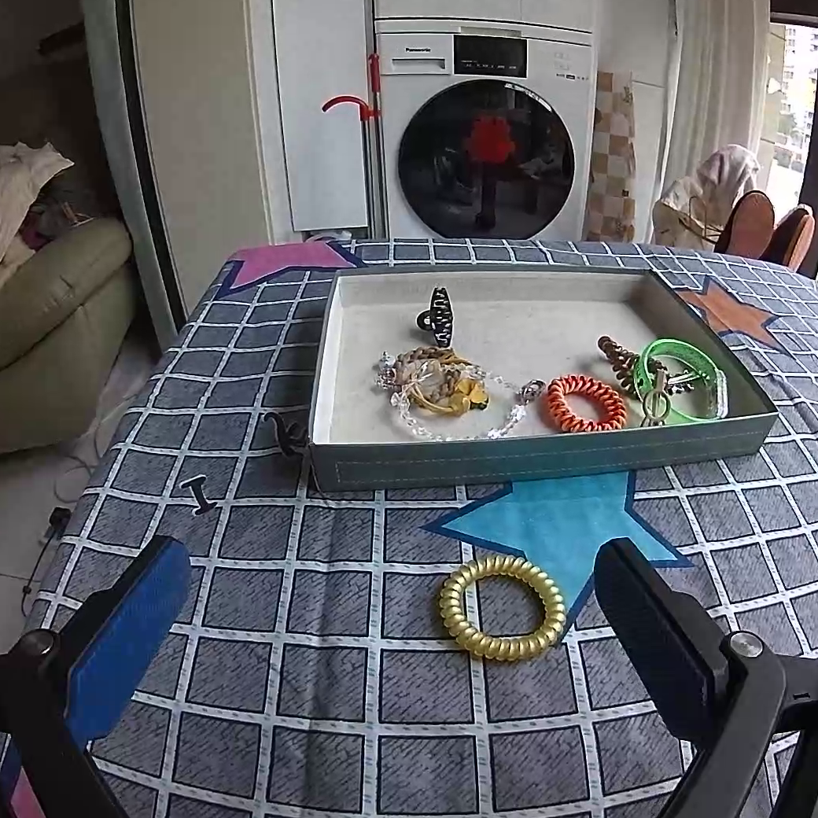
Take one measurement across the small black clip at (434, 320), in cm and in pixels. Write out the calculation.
Real span ~ 3.9 cm
Endpoints: (434, 289), (434, 340)
Span in pixels = 340 - 289 = 51 px
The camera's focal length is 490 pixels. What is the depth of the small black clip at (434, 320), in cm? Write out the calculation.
Depth = focal length * real span / span in pixels = 490 * 3.9 / 51 = 37.5 cm
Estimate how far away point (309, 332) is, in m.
0.387
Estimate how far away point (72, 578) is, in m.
0.209
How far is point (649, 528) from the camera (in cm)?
22.5
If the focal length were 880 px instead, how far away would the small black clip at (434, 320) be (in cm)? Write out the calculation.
Depth = focal length * real span / span in pixels = 880 * 3.9 / 51 = 67.3 cm
